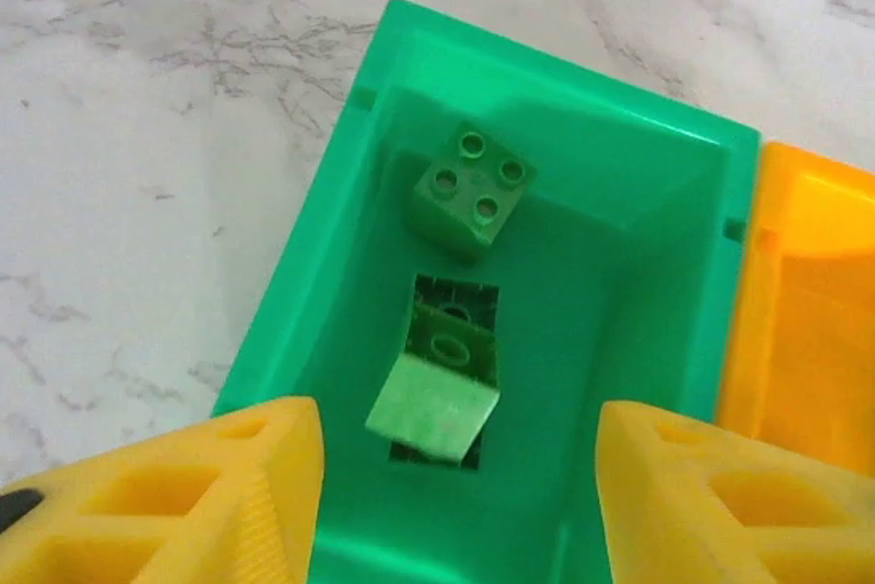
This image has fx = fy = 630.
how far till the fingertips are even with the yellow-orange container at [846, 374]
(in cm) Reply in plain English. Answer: 12.7 centimetres ahead.
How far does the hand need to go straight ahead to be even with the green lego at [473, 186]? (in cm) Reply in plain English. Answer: 12.2 centimetres along the approach axis.
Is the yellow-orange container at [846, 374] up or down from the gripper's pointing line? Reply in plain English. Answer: It's down.
